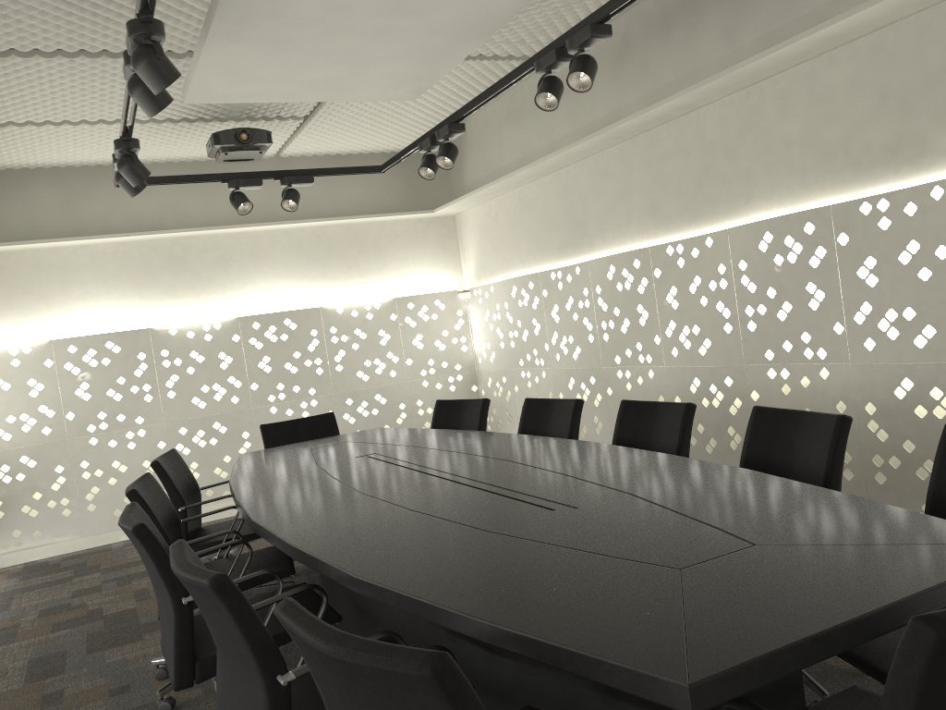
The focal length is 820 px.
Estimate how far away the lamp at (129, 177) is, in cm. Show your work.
Endpoints: (115, 159), (140, 192)
Actual size ~ 17.9 cm
Size in the image = sqrt((140 - 115)**2 + (192 - 159)**2) = 41 px
Distance = focal length * actual size / size in the image = 820 * 17.9 / 41 = 358.0 cm
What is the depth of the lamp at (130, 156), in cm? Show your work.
Endpoints: (123, 123), (145, 185)
Actual size ~ 26.9 cm
Size in the image = sqrt((145 - 123)**2 + (185 - 123)**2) = 66 px
Distance = focal length * actual size / size in the image = 820 * 26.9 / 66 = 334.2 cm
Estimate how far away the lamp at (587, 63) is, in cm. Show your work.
Endpoints: (600, 23), (574, 91)
Actual size ~ 25.0 cm
Size in the image = sqrt((600 - 574)**2 + (91 - 23)**2) = 73 px
Distance = focal length * actual size / size in the image = 820 * 25.0 / 73 = 280.8 cm
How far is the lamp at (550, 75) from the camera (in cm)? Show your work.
Endpoints: (560, 47), (543, 110)
Actual size ~ 24.3 cm
Size in the image = sqrt((560 - 543)**2 + (110 - 47)**2) = 65 px
Distance = focal length * actual size / size in the image = 820 * 24.3 / 65 = 306.6 cm
